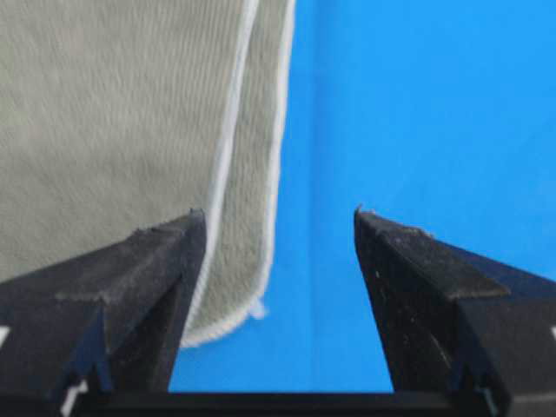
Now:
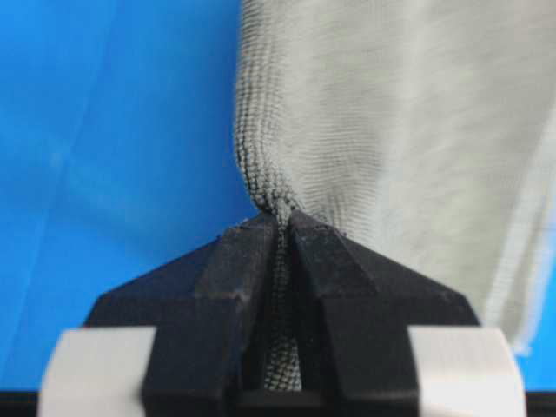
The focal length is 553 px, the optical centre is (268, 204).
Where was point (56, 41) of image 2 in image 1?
out of view
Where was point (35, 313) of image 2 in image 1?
out of view
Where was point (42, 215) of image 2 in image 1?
out of view
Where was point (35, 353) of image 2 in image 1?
out of view
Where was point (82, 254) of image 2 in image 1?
out of view
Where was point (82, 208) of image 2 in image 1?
out of view
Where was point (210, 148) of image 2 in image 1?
out of view
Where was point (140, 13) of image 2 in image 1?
out of view
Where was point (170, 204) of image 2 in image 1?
out of view
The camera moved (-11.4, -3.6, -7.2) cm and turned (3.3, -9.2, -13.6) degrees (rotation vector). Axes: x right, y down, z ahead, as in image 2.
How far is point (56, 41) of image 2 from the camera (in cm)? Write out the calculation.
In image 1: out of view, so can't triangulate
Estimated depth ≈ 26.9 cm
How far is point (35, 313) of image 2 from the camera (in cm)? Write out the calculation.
In image 1: out of view, so can't triangulate
Estimated depth ≈ 26.1 cm
